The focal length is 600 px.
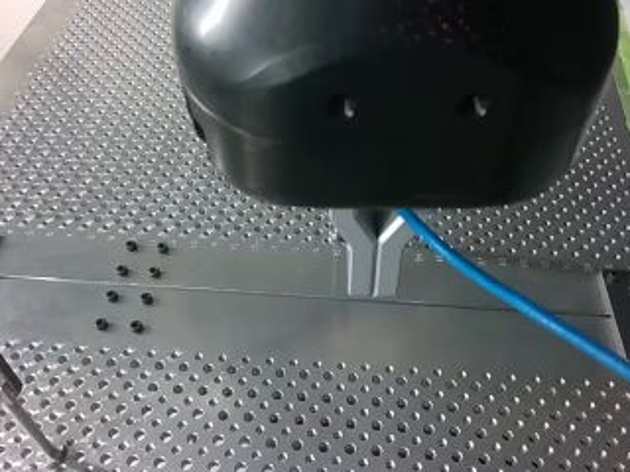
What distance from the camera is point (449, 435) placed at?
1.488ft

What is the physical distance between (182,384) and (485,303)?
273 millimetres

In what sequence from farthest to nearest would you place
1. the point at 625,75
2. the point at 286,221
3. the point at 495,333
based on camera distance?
1. the point at 625,75
2. the point at 286,221
3. the point at 495,333

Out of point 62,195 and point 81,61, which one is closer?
point 62,195

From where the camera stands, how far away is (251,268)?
56.3 centimetres

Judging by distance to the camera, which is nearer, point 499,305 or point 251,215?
point 499,305

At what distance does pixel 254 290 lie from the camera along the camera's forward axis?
546mm

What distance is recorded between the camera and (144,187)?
0.637 m

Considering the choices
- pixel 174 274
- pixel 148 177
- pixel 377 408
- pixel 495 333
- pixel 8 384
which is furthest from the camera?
pixel 148 177

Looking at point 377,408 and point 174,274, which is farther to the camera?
point 174,274

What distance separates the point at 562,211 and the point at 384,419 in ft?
0.993

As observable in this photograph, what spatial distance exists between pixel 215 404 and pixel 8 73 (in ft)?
1.787

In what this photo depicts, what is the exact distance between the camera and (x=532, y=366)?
0.492 meters

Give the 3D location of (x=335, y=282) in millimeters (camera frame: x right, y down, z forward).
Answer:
(19, 43, 552)

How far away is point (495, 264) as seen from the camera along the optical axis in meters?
0.566

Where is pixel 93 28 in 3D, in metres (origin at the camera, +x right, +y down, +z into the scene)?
(-0.306, -0.287, 0.846)

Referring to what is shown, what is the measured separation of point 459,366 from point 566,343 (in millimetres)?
98

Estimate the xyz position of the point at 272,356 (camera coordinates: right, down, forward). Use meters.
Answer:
(-0.036, 0.102, 0.500)

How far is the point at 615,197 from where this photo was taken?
627 mm

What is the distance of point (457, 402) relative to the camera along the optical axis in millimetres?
471

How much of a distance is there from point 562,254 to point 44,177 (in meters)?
0.536

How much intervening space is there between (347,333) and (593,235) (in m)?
0.274

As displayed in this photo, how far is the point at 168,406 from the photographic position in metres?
0.470
